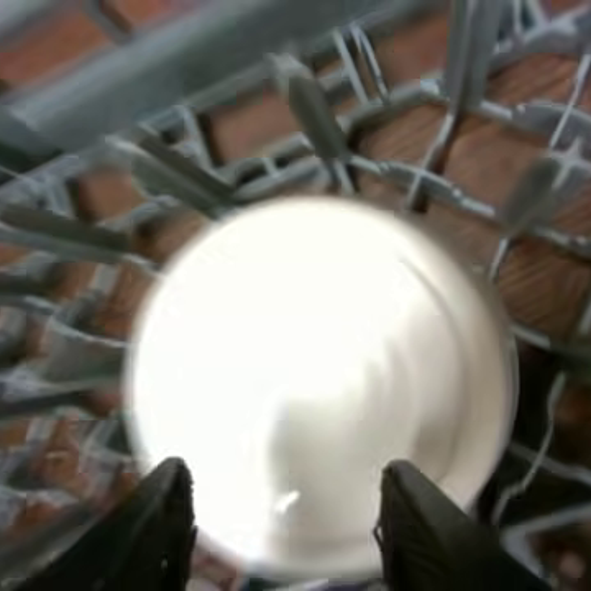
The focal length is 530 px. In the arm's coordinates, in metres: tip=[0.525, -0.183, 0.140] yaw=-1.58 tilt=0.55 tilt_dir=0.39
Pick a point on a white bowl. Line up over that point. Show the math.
White bowl: at (324, 360)
Going straight down, the gripper lands at: (317, 448)
Error right in the image ≈ 0.001 m
Error up in the image ≈ 0.021 m
Image right, in the arm's axes = (cos(yaw), sin(yaw)) = (cos(-1.58), sin(-1.58)) = (-0.009, -1.000)
Image up, in the arm's axes = (-sin(yaw), cos(yaw)) = (1.000, -0.009)
Move = error right × image right + error up × image up = 0.001 × (-0.009, -1.000) + 0.021 × (1.000, -0.009) = (0.021, -0.001) m
New position = tip + move = (0.525, -0.183) + (0.021, -0.001) = (0.546, -0.184) m
Distance to move = √(0.021² + (-0.001)²) = 0.021 m
Already lined up (within 0.02 m)? 0.021 ≥ 0.02, so no
